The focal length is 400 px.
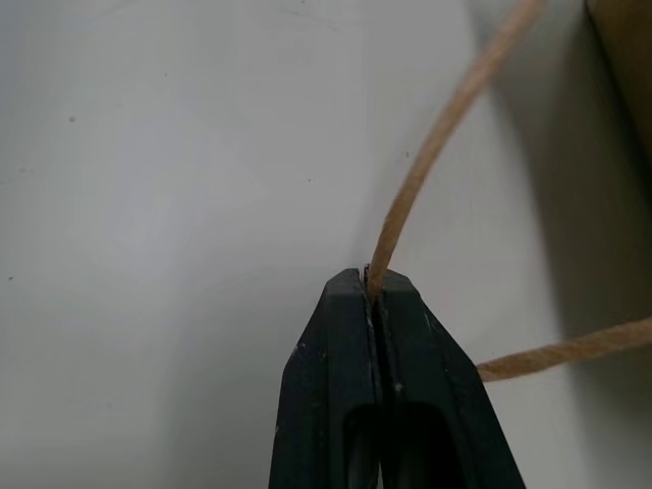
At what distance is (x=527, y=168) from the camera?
0.420ft

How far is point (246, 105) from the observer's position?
11.9 centimetres

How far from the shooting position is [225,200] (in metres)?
0.109

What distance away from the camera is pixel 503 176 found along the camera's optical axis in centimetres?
12.5

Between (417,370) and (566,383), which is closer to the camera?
(417,370)

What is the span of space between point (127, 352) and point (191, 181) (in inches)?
1.80

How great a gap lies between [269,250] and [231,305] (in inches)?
0.68

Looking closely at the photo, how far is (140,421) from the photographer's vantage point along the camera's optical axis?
90 millimetres

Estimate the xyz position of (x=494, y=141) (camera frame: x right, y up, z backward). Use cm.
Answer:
(5.5, 3.2, -12.8)

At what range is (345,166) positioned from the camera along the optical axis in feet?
0.393

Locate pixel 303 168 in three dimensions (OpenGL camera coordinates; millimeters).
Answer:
(-5, 21, -117)

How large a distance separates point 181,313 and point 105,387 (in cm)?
2.3

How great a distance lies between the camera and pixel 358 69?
0.432 ft

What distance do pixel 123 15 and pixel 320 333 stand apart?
4.48 inches

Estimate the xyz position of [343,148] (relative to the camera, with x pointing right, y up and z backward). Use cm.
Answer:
(0.7, 2.8, -12.1)

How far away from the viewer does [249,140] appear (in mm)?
116

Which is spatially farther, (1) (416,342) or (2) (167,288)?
(2) (167,288)

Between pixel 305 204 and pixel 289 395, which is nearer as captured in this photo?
pixel 289 395

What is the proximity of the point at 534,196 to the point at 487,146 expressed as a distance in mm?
21

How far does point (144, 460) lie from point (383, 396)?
0.060 metres

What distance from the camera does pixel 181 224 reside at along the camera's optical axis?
104 millimetres
